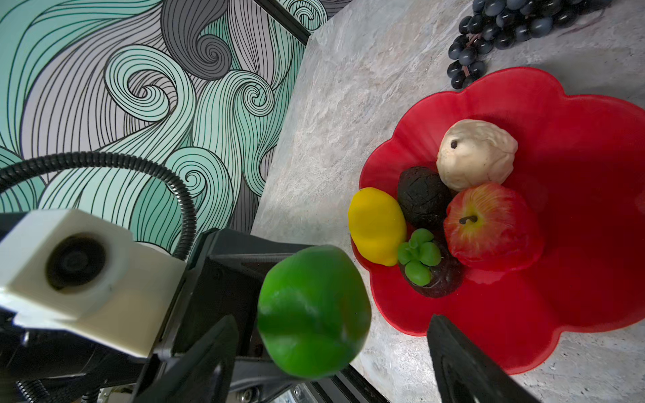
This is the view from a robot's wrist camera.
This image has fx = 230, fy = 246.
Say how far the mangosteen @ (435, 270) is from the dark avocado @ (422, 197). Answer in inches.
Close to 2.8 in.
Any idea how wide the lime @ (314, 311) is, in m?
0.044 m or so.
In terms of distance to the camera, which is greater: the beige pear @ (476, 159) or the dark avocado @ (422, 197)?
It's the dark avocado.
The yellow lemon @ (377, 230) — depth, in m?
Looks like 0.249 m.
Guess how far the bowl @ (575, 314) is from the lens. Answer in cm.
Approximately 14.8 cm.
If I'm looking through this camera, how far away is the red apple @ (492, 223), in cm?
Somewhere near 17.3 cm.
